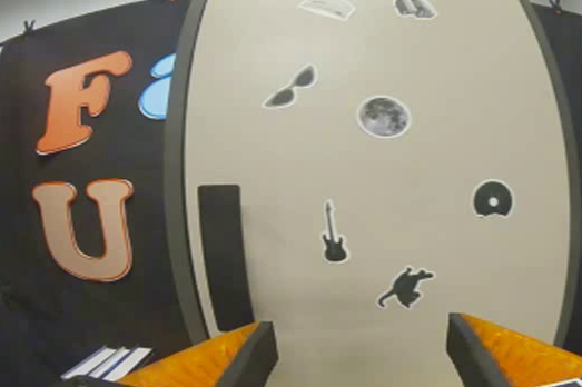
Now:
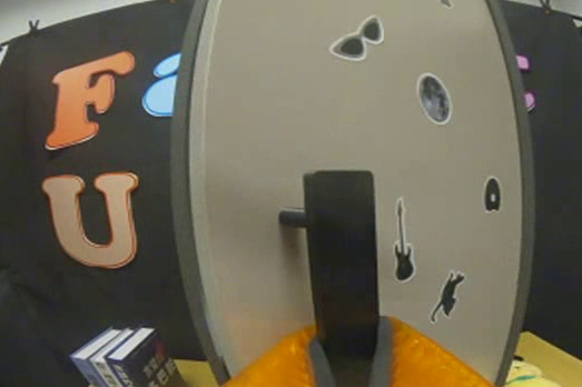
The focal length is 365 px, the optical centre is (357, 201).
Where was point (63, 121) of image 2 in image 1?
[56, 125]
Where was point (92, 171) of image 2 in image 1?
[85, 178]
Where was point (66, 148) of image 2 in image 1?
[57, 153]
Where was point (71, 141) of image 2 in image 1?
[63, 146]
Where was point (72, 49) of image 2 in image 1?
[67, 50]
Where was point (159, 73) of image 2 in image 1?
[156, 74]
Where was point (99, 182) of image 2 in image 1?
[92, 190]
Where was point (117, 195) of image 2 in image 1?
[111, 203]
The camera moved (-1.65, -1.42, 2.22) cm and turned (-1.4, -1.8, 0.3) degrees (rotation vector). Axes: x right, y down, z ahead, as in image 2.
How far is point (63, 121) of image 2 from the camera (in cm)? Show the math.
Match in image 1: (56, 125)
Lens distortion: too large to triangulate
Estimated depth ≈ 71.6 cm
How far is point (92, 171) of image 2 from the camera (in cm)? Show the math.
Match in image 1: (85, 178)
Lens distortion: too large to triangulate
Estimated depth ≈ 74.3 cm
